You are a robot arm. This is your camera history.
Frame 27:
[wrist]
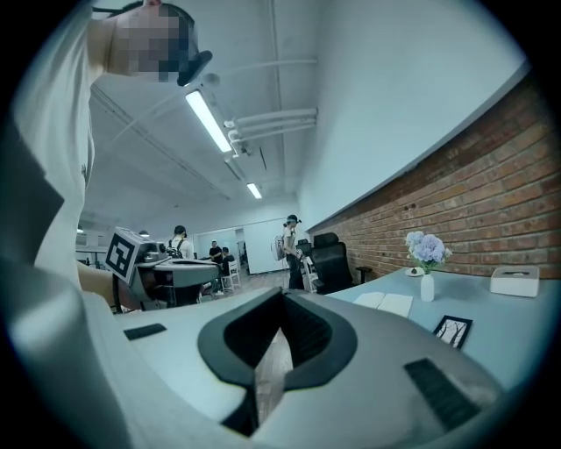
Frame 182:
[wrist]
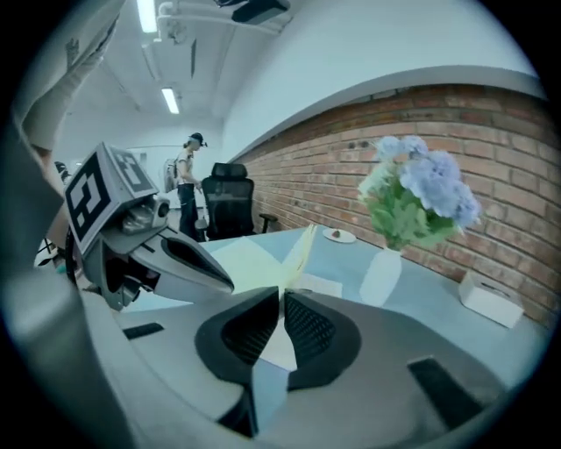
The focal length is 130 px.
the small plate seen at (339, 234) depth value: 0.55 metres.
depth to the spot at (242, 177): 1.24 metres.
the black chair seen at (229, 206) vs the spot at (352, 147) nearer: The spot at (352, 147).
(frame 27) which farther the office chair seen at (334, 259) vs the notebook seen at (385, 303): The office chair.
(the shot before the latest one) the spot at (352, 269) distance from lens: 1.75 metres.
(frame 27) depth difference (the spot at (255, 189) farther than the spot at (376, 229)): 2.71 metres.
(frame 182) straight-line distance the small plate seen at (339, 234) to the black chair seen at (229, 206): 1.00 metres.
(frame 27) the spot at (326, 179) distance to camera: 1.84 metres.
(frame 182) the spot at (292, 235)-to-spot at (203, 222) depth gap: 0.30 metres.
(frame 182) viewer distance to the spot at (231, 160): 2.40 metres.
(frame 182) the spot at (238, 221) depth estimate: 1.25 metres.
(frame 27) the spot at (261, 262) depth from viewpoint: 4.71 metres.
